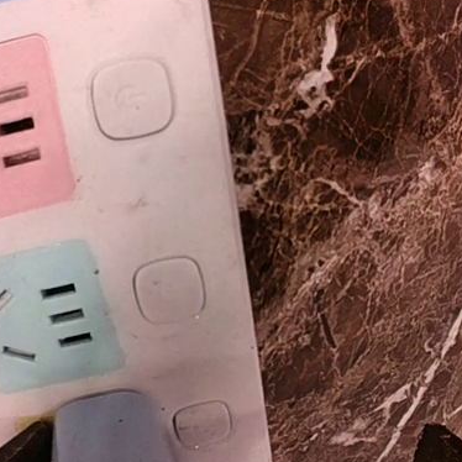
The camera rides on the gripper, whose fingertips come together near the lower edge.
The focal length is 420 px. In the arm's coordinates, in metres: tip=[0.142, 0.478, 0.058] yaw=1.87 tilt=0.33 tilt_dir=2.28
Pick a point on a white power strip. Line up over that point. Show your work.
White power strip: pixel (41, 103)
Going straight down, the gripper lands at: (222, 418)
Gap right in the image ~ -0.035 m
Gap up in the image ~ 0.081 m
Image right, in the arm's axes = (cos(yaw), sin(yaw)) = (cos(1.87), sin(1.87)) = (-0.295, 0.956)
Image up, in the arm's axes = (-sin(yaw), cos(yaw)) = (-0.956, -0.295)
Move = gap right * image right + gap up * image up = -0.035 * (-0.295, 0.956) + 0.081 * (-0.956, -0.295) = (-0.067, -0.057) m
New position = tip + move = (0.142, 0.478) + (-0.067, -0.057) = (0.075, 0.421) m
Distance to move = sqrt((-0.067)**2 + (-0.057)**2) = 0.088 m
Lined up before the move (within 0.02 m)? 0.088 >= 0.02, so no
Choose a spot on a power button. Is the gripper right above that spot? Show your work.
Power button: pixel (131, 90)
Going straight down, the gripper lands at: (222, 418)
Gap right in the image ~ -0.017 m
Gap up in the image ~ 0.082 m
Image right, in the arm's axes = (cos(yaw), sin(yaw)) = (cos(1.87), sin(1.87)) = (-0.295, 0.956)
Image up, in the arm's axes = (-sin(yaw), cos(yaw)) = (-0.956, -0.295)
Move = gap right * image right + gap up * image up = -0.017 * (-0.295, 0.956) + 0.082 * (-0.956, -0.295) = (-0.073, -0.040) m
New position = tip + move = (0.142, 0.478) + (-0.073, -0.040) = (0.069, 0.438) m
Distance to move = sqrt((-0.073)**2 + (-0.040)**2) = 0.083 m
Lined up (within 0.02 m)? 0.083 >= 0.02, so no
